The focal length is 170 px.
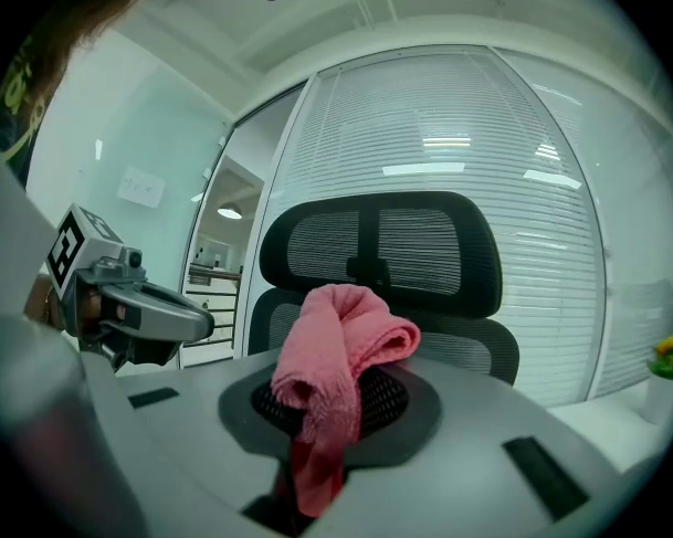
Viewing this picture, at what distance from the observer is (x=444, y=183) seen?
359mm

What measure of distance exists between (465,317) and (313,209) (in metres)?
0.29

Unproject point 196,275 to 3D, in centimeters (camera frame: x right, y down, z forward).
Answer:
(-131.4, 7.2, 129.4)

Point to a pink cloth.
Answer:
(340, 337)

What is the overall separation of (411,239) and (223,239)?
451.6cm

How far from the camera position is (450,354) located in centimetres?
22.5

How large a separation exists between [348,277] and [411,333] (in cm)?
19.5

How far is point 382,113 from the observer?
46.8 cm

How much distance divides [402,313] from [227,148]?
5.806 ft

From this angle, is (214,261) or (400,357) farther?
(214,261)

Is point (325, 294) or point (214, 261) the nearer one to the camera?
point (325, 294)

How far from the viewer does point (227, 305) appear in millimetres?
1639

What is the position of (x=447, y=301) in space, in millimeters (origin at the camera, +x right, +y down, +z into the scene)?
(142, 42, 192)

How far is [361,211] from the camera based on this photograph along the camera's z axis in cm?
26.3

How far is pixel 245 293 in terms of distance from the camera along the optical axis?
0.56 metres

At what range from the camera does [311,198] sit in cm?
52.7

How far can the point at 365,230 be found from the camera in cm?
26.2
